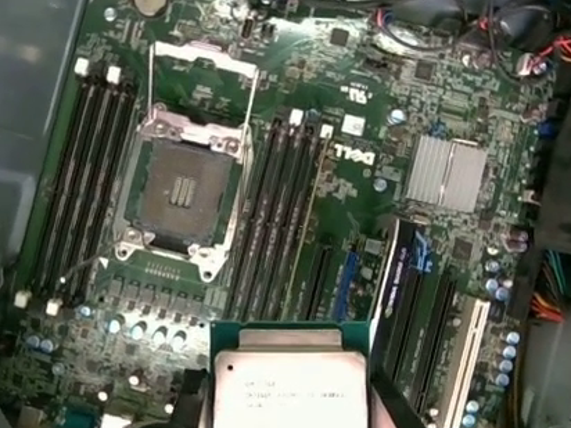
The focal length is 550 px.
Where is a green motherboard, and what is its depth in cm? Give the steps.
Position in the image: (259, 158)
Opposite edges: (40, 181), (510, 275)
Size in the image = sqrt((510 - 40)^2 + (275 - 181)^2) = 479 px
True size ≈ 30.7 cm
Depth = focal length * true size / size in the image = 550 * 30.7 / 479 = 35.3 cm
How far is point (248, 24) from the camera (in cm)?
34.2
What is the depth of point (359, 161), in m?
0.352
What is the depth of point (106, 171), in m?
0.347
